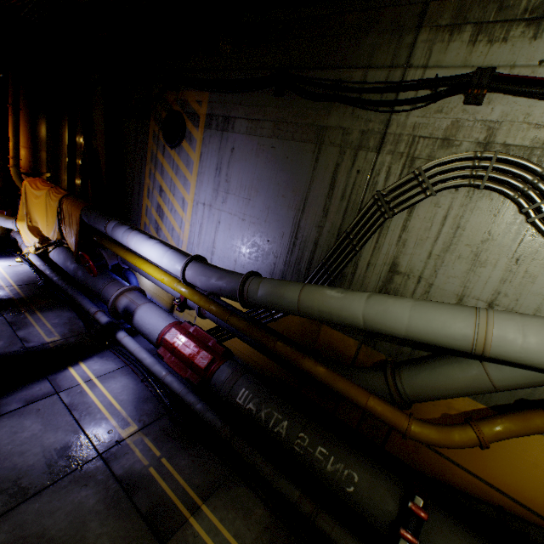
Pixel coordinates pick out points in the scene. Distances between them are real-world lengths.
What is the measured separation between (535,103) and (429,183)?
1.27 metres

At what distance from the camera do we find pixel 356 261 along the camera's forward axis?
14.6ft

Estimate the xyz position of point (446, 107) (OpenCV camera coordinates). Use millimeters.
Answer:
(2285, -2152, 3559)

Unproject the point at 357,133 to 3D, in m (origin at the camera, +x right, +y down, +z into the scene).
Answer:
(1.33, -2.14, 4.22)

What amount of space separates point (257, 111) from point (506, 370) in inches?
216

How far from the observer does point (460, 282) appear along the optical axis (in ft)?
12.1

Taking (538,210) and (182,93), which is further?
(182,93)

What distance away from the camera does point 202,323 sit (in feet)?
22.4

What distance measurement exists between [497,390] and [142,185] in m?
8.52

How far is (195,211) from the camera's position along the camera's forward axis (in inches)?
256

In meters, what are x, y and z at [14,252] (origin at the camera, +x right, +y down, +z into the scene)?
(-8.42, -0.63, 8.91)

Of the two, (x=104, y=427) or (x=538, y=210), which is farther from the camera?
(x=104, y=427)

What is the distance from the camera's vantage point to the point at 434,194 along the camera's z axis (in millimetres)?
3662

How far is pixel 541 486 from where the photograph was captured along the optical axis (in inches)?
137

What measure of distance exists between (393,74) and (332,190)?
1.75 m

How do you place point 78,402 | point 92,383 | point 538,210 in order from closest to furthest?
point 538,210 < point 78,402 < point 92,383

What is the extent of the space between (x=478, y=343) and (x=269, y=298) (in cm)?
248

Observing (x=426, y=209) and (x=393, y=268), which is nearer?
(x=426, y=209)

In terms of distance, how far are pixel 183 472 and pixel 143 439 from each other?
82cm

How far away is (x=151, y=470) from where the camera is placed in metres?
3.79

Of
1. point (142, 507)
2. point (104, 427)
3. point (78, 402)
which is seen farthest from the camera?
point (78, 402)

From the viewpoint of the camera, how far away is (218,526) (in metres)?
3.37

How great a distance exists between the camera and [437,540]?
316 cm
